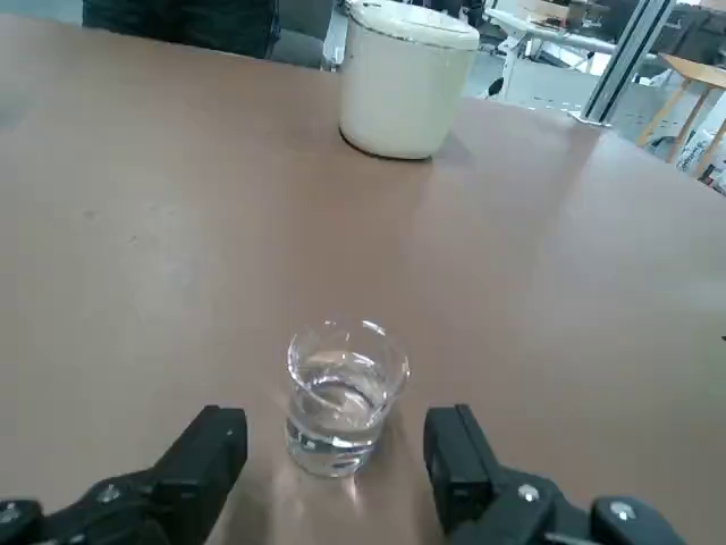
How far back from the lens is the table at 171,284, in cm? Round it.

Approximately 27 centimetres.

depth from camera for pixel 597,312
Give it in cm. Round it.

Its depth is about 35 centimetres.

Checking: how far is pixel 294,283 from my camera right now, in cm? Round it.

30 centimetres, roughly.

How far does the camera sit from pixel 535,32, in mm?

About 2052 millimetres.

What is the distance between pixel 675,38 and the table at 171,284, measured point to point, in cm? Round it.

Looks like 276 centimetres.

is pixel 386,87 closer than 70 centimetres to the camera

yes

